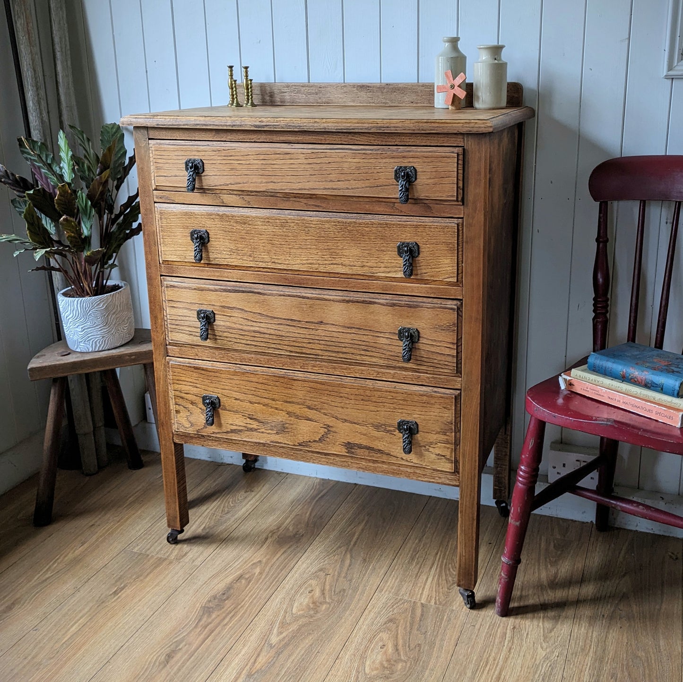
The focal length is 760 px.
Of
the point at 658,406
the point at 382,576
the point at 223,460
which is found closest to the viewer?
the point at 658,406

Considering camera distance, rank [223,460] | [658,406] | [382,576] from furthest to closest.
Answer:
1. [223,460]
2. [382,576]
3. [658,406]

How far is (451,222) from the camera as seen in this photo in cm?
153

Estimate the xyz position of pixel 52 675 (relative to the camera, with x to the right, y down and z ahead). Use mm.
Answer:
(-600, 694, 1579)

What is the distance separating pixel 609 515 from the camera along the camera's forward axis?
203cm

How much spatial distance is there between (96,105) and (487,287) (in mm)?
1417

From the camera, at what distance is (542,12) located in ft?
5.85

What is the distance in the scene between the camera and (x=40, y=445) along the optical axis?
2439 mm

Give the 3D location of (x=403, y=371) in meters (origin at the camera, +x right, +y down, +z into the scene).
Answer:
(0.14, 0.07, 1.67)

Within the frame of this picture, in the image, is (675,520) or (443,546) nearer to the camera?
(675,520)

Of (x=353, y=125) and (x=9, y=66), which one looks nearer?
(x=353, y=125)

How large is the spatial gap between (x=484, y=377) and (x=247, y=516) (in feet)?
2.82

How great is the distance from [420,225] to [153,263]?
67cm

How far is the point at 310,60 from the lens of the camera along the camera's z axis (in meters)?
2.03

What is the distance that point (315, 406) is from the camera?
177 centimetres

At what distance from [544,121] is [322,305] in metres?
0.73

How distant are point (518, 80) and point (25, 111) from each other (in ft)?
4.62

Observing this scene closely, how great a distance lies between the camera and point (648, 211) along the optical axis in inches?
71.9

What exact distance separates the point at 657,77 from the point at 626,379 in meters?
0.71

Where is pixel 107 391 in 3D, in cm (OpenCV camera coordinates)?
(-77, 17, 250)

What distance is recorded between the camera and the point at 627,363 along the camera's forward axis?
62.2 inches

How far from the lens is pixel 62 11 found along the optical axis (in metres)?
2.20

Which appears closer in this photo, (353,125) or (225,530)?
(353,125)
